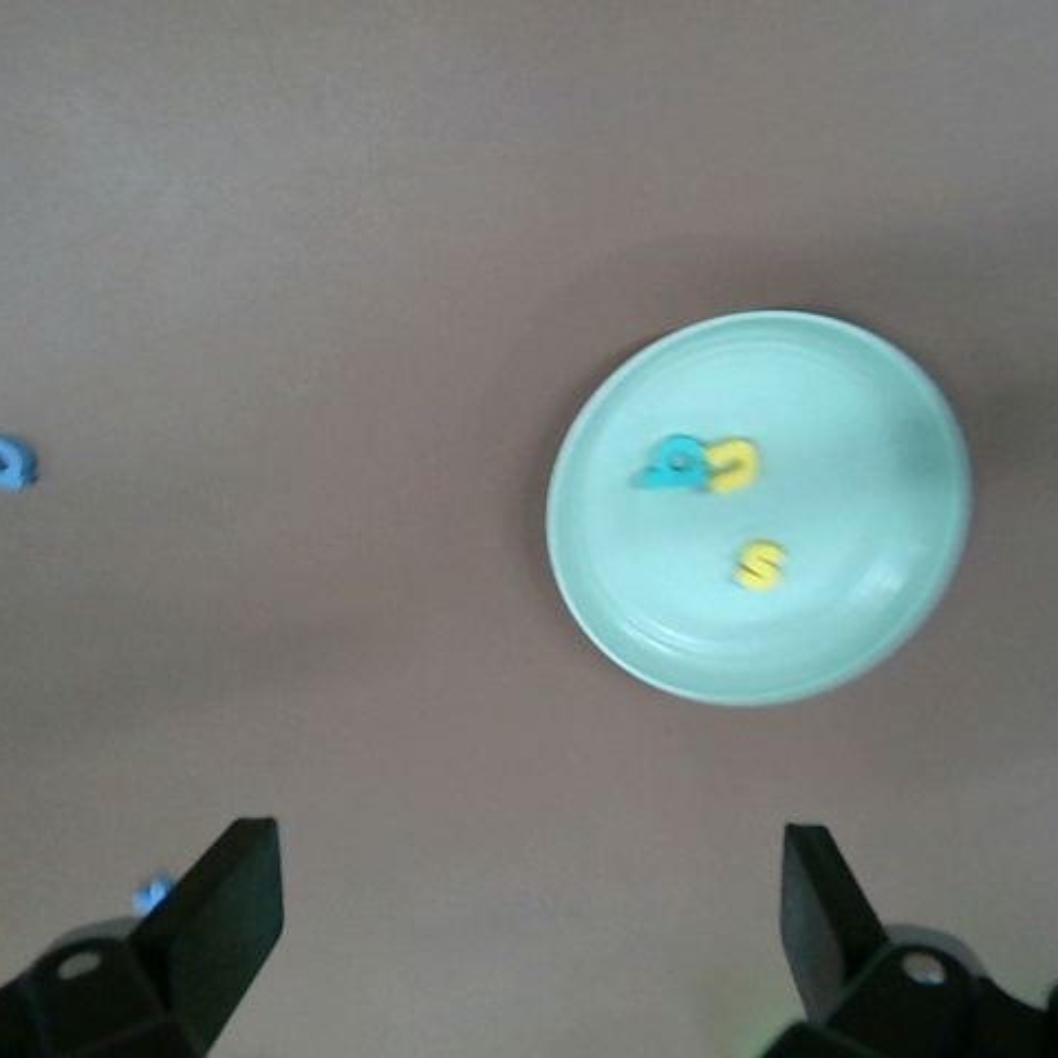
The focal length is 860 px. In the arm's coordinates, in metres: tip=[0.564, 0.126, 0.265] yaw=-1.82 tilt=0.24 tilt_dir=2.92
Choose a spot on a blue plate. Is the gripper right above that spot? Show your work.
Blue plate: at (858, 494)
Where the gripper would land: (563, 475)
Offset right in the image ≈ 0.146 m
Offset up in the image ≈ -0.018 m
Image right, in the arm's axes = (cos(yaw), sin(yaw)) = (cos(-1.82), sin(-1.82)) = (-0.247, -0.969)
Image up, in the arm's axes = (-sin(yaw), cos(yaw)) = (0.969, -0.247)
Move = offset right * image right + offset up * image up = 0.146 * (-0.247, -0.969) + (-0.018) * (0.969, -0.247) = (-0.054, -0.137) m
Goal = tip + move = (0.564, 0.126) + (-0.054, -0.137) = (0.510, -0.011) m
Length of the move = sqrt((-0.054)^2 + (-0.137)^2) = 0.147 m
Lined up (within 0.02 m)? 0.147 >= 0.02, so no
